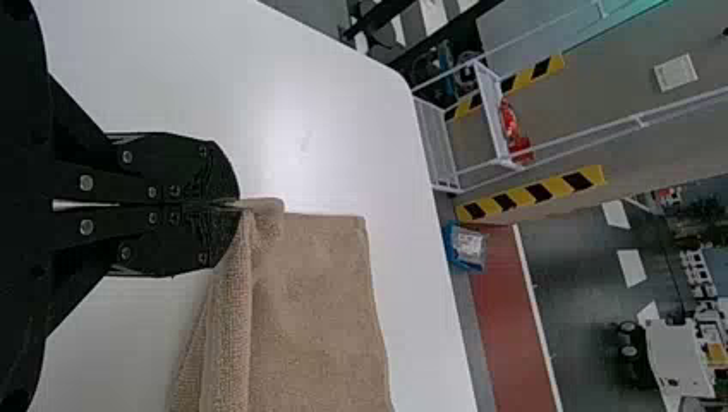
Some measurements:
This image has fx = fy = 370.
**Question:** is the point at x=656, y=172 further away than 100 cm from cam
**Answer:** yes

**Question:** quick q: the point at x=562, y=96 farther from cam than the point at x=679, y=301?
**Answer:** no

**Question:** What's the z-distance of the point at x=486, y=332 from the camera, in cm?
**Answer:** approx. 215 cm

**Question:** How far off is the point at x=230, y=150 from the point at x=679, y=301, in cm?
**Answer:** approx. 1114 cm

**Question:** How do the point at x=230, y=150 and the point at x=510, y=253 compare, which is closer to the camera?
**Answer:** the point at x=230, y=150

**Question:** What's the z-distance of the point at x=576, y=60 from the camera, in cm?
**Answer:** approx. 185 cm

